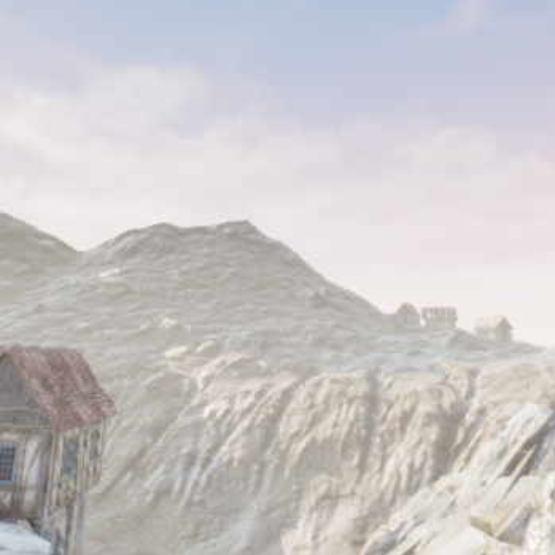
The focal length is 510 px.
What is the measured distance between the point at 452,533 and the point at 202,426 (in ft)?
87.2

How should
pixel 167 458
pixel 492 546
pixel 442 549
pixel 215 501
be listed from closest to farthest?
pixel 492 546, pixel 442 549, pixel 215 501, pixel 167 458

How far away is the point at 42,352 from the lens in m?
22.5

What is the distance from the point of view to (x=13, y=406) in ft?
64.5

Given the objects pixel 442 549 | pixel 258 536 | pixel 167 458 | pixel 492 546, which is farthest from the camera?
pixel 167 458

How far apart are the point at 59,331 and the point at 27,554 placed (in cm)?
6702

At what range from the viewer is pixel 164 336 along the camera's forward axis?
7947 centimetres

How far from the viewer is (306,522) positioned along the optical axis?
1636 inches

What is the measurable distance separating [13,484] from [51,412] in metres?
2.79

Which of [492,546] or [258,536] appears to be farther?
[258,536]

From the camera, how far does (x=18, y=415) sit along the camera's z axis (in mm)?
19622

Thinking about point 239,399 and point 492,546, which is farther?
point 239,399

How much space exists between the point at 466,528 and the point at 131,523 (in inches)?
928

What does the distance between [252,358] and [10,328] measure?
126 feet

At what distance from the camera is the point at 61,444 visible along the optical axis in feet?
67.0

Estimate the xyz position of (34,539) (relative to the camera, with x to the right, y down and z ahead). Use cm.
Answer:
(-790, 825, 1705)

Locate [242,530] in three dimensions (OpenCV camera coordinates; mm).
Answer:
(-2952, 18255, 40824)

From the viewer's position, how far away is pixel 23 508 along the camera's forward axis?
1931cm

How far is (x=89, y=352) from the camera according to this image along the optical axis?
69.7 metres

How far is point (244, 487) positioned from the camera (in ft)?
148

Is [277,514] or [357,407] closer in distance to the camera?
[277,514]

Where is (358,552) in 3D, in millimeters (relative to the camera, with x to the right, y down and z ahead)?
(5050, 17969, 38031)

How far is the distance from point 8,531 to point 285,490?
3026 cm
